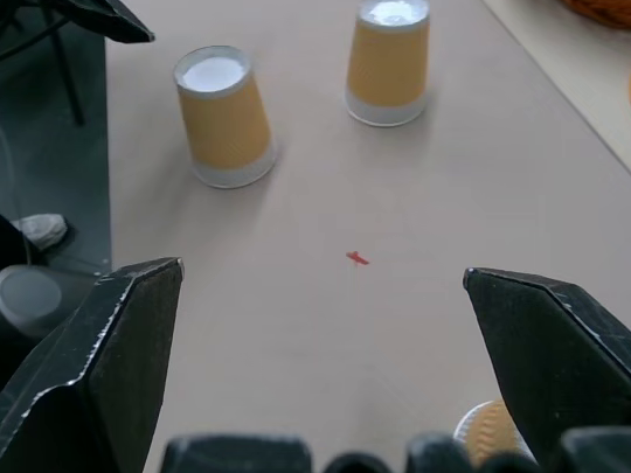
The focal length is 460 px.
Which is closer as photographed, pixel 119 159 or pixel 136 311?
pixel 136 311

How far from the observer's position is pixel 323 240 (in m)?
0.34

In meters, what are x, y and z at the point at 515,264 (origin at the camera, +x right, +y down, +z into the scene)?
(0.136, 0.019, 0.318)

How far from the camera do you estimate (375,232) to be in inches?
13.29

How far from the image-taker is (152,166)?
378 mm

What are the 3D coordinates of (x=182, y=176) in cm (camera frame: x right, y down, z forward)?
(-10.8, -4.8, 37.2)

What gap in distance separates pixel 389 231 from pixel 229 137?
0.13 m

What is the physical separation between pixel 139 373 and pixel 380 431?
0.720ft

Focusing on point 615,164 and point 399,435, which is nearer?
point 399,435

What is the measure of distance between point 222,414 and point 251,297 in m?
0.08

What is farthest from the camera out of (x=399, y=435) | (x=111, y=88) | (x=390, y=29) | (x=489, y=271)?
(x=111, y=88)

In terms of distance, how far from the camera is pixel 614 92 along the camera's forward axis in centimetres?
40.9

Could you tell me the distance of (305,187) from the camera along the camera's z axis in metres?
0.36

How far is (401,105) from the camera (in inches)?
15.04

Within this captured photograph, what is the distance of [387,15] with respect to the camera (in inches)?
13.60

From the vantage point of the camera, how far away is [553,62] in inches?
17.20

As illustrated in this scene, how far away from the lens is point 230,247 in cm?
33.4

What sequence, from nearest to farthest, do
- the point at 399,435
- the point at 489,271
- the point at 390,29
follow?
the point at 489,271
the point at 399,435
the point at 390,29

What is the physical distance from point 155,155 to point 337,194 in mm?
157

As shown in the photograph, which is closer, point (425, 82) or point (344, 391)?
point (344, 391)

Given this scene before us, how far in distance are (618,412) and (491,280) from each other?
0.03 metres

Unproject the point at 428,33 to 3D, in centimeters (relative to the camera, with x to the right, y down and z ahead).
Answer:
(8.5, -15.4, 35.6)

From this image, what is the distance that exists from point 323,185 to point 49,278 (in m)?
0.30
